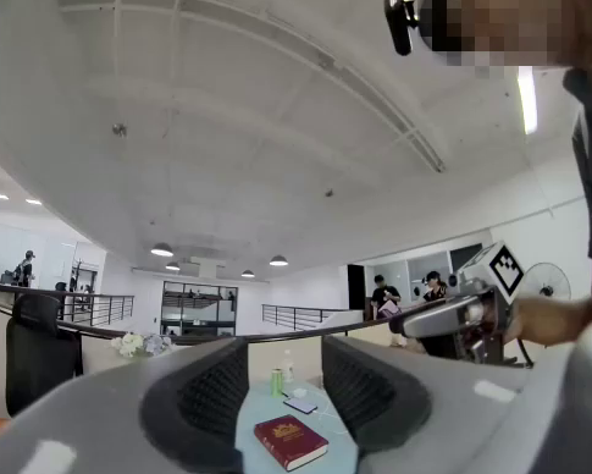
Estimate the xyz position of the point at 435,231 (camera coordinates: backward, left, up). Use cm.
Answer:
(-282.2, -244.8, 12.0)

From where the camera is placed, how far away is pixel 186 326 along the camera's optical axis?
5904 millimetres

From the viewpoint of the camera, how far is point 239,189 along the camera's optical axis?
376.4cm

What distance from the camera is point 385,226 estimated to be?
3716 millimetres

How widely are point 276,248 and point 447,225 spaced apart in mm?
5219

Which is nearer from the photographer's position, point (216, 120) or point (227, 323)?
point (216, 120)

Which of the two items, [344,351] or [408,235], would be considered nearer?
[344,351]

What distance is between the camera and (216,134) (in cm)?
250.1

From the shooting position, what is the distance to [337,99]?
2.126 m

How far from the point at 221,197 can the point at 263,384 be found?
380.3cm

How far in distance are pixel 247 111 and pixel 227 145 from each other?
71.2 cm

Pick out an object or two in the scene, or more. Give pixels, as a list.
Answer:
- maroon book (291,440)

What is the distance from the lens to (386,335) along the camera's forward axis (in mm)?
1680

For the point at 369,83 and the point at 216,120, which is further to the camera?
the point at 216,120

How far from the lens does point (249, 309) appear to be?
6.976m

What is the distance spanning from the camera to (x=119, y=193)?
3017mm

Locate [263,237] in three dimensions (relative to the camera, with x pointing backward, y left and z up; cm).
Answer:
(-584.6, 106.4, -1.4)

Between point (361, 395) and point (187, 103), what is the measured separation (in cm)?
303.2
